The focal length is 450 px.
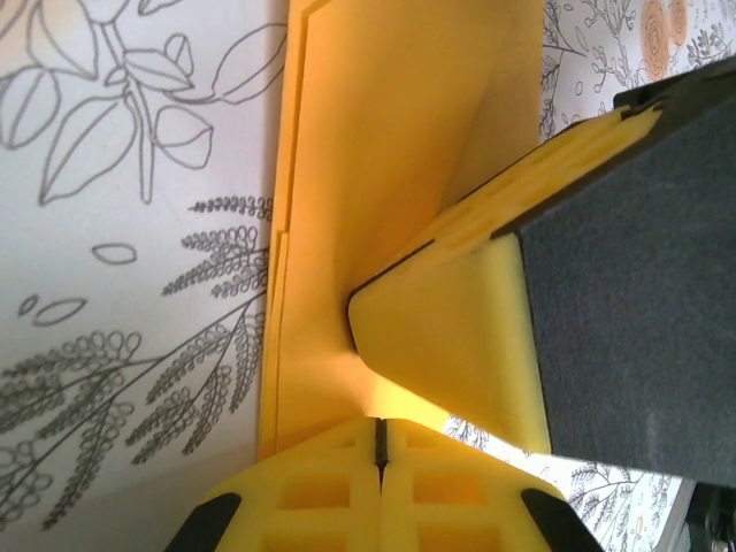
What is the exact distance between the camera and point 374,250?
3.75 inches

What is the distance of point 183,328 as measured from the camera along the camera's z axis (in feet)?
0.23

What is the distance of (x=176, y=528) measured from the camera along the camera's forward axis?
0.07 meters

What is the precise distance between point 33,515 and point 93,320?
2.6 cm

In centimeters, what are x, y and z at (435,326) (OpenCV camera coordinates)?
(1.0, 0.8, 7.2)

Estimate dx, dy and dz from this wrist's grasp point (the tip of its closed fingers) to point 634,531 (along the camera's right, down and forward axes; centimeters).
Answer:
(12.9, 9.3, 12.8)

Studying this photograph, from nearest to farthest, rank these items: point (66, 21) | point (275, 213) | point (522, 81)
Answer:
1. point (66, 21)
2. point (275, 213)
3. point (522, 81)

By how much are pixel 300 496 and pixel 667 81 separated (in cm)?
11.1

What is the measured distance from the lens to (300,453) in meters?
0.08

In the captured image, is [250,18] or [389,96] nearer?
[250,18]

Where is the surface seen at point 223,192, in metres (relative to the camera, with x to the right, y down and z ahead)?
(-0.024, -0.014, 0.074)

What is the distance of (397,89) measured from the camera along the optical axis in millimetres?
97

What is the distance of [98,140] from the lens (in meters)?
0.06

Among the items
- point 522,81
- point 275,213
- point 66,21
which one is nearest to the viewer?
point 66,21

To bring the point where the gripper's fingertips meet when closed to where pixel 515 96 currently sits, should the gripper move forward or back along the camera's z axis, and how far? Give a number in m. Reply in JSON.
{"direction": "forward", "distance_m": 0.036}

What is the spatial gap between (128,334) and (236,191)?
0.03 m

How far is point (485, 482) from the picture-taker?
0.07 meters

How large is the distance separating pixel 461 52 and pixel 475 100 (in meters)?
0.01

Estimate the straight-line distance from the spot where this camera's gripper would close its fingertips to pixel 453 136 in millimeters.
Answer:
74

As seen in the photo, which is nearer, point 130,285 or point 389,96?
point 130,285

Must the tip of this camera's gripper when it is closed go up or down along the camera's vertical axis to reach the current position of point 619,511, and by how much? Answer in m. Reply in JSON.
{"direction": "down", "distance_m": 0.075}

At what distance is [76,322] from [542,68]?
0.465ft

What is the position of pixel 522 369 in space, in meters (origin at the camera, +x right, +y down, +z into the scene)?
(0.022, 0.013, 0.065)

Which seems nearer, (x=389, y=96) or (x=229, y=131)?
(x=229, y=131)

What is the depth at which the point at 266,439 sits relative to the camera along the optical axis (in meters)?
0.08

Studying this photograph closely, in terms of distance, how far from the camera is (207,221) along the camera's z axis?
7.2 centimetres

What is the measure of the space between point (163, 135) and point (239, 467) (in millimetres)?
56
